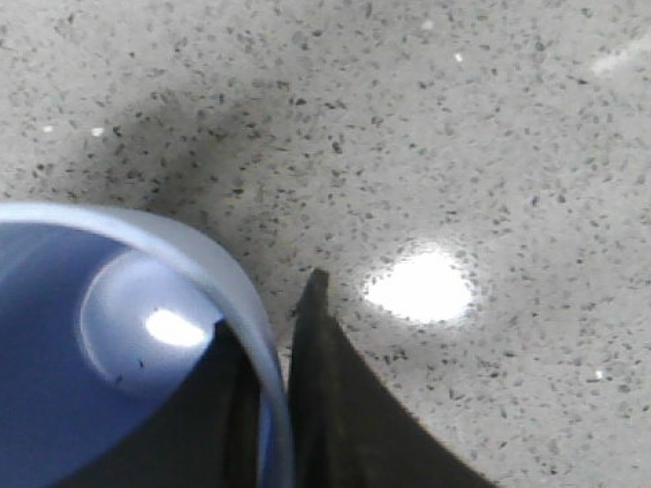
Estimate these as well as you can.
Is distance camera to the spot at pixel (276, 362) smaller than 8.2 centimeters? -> No
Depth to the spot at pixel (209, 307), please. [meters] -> 0.200 meters
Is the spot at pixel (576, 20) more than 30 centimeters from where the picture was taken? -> No
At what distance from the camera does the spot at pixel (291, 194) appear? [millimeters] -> 202 millimeters
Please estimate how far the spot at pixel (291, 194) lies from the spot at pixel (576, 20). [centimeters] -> 10.2 centimeters
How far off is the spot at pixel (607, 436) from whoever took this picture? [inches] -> 8.1 inches
